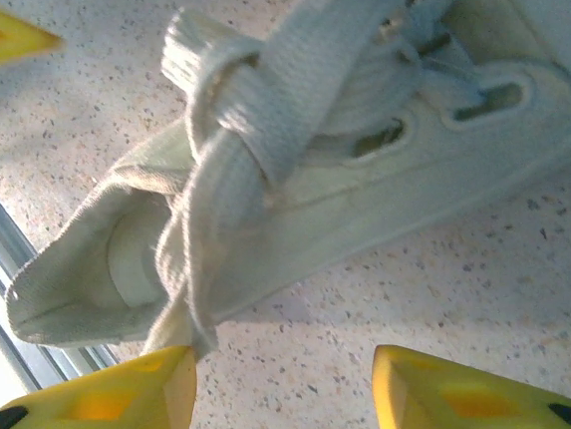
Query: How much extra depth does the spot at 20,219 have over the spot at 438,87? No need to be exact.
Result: The gap is 157 mm.
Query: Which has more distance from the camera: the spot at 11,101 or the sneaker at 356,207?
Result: The spot at 11,101 is the more distant one.
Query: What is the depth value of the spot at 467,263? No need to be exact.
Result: It's 163 mm away.
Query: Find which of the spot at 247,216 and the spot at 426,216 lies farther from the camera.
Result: The spot at 426,216 is further away.
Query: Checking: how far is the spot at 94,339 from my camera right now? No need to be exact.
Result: Its depth is about 135 mm.
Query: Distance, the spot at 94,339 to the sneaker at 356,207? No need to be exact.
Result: About 101 mm, straight-line.
